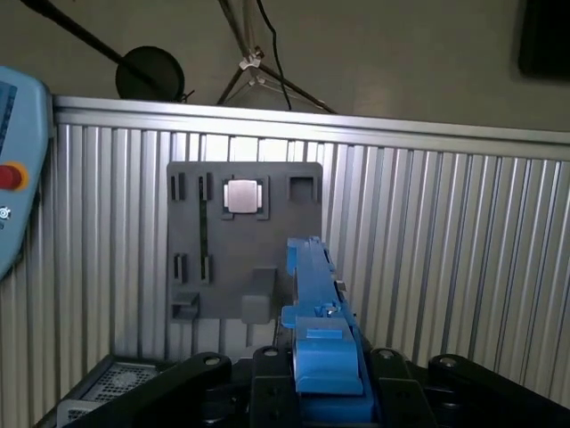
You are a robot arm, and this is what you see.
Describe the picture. A robot's gripper with blue parts reaches over a ridged silvery table that holds a grey fixture board with a shiny square piece in it, with a tripod-like stand on the floor beyond.
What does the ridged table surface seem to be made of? It seems to be made of metal, probably aluminium.
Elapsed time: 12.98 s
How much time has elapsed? 12.98 seconds have elapsed.
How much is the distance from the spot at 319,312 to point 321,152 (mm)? 352 millimeters
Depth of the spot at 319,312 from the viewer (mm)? 143 millimeters
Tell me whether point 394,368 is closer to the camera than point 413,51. Yes
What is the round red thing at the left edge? It looks like a red push button on a light blue control device.
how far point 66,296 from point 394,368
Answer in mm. 508 millimeters
